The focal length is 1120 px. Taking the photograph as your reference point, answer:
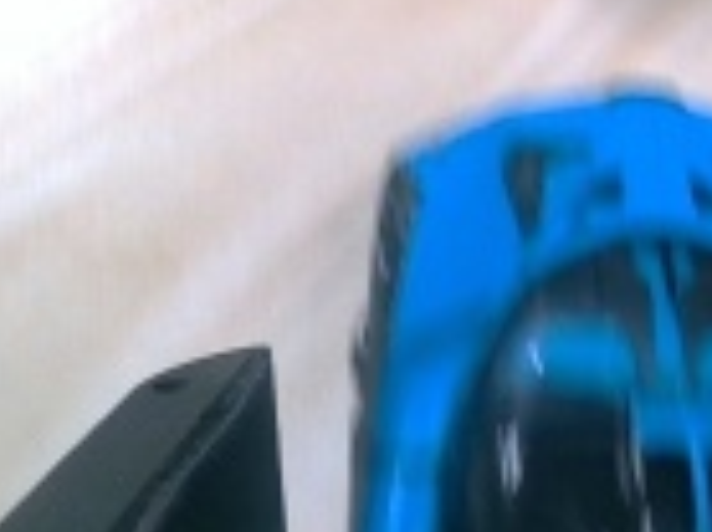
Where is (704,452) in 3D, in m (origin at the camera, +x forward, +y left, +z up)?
(0.079, -0.026, -0.014)

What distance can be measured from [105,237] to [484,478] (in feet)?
0.298

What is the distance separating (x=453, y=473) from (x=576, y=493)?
1.0cm

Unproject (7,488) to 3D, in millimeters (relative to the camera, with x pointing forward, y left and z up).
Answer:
(139, 41, -27)

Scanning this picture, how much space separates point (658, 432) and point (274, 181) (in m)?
0.094

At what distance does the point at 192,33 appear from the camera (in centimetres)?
18.3

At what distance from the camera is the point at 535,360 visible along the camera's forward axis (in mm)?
88

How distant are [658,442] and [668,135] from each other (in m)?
0.036

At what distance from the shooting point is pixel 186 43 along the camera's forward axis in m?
0.181

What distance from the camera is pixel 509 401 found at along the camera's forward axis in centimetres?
8.6

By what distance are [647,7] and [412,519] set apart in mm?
126

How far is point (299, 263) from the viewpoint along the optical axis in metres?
0.157

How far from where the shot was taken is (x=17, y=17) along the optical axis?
18.5 centimetres

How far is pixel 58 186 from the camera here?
16.6 cm

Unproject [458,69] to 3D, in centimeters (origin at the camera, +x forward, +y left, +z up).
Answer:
(17.7, -1.7, 3.1)

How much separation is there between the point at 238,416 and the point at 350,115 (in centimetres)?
9.4

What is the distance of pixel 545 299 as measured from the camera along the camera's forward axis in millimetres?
91

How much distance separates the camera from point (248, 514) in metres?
0.086
